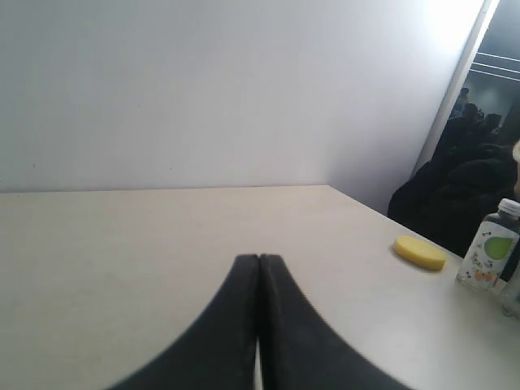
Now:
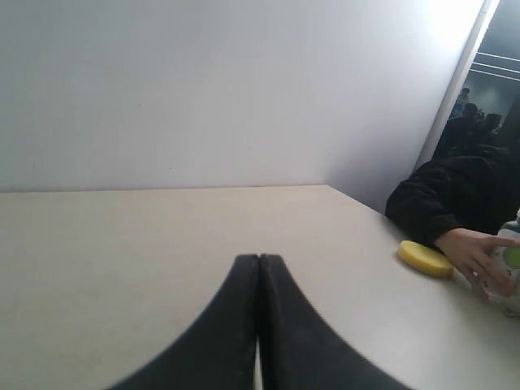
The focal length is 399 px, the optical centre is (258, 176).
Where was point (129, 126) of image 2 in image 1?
[128, 126]
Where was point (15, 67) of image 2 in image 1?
[14, 67]
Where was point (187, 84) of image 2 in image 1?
[186, 85]
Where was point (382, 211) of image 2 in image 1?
[382, 211]
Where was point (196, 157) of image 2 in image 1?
[195, 157]
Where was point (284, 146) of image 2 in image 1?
[284, 146]
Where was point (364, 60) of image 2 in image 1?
[363, 60]
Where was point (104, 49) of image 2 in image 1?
[103, 50]
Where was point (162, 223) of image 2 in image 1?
[161, 223]
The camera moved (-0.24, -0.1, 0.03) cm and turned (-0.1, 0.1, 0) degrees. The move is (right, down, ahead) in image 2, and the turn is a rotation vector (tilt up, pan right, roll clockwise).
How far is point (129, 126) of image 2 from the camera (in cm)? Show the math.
In image 1: (128, 126)
Lens distortion: small
Without the rotation = (128, 126) rotated by (0.1, -0.1, 0) degrees = (127, 125)
Disparity in x = 127 - 129 = -2 px, too small to triangulate
Depth ≈ 71.4 cm
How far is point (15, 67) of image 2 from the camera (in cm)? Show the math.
In image 1: (14, 67)
Lens distortion: small
Without the rotation = (14, 67) rotated by (0.1, -0.1, 0) degrees = (13, 66)
Disparity in x = 13 - 15 = -2 px, too small to triangulate
Depth ≈ 57.5 cm
